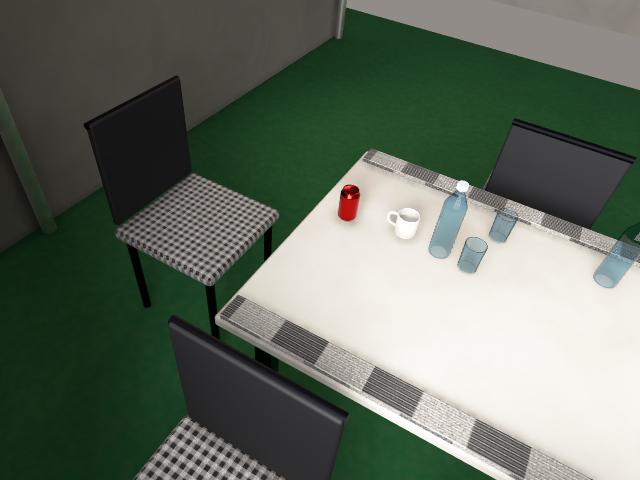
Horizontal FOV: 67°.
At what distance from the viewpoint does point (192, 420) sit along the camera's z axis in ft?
4.505

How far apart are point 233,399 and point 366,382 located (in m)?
0.326

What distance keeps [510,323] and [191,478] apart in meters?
0.974

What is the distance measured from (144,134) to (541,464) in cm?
163.5

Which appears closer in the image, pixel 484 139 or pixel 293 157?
pixel 293 157

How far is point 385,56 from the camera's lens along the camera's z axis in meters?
4.463

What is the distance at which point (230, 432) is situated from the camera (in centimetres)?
126.1

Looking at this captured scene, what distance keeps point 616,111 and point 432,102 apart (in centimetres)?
159.7

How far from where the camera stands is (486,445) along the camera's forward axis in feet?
3.628

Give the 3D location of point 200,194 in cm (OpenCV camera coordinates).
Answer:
(-51.7, -19.7, 208.2)

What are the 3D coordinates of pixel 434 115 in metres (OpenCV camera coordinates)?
(0.891, -0.969, 3.747)

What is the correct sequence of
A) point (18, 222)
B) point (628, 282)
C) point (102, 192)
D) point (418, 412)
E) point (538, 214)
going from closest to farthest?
point (418, 412)
point (628, 282)
point (538, 214)
point (18, 222)
point (102, 192)

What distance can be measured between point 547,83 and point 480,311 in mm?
3701

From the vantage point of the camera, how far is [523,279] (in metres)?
1.519

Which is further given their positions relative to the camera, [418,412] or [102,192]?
[102,192]

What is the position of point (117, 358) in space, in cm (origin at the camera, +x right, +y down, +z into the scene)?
(-85.4, 50.0, 203.1)

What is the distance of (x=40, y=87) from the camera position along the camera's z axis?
2228mm

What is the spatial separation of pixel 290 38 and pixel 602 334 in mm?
3430

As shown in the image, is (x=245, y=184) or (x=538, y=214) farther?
(x=245, y=184)

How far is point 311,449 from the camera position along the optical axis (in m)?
1.064

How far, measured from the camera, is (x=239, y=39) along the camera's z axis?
11.164 ft

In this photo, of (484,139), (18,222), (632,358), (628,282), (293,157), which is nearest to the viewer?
(632,358)

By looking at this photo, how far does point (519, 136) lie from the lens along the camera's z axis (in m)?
1.865
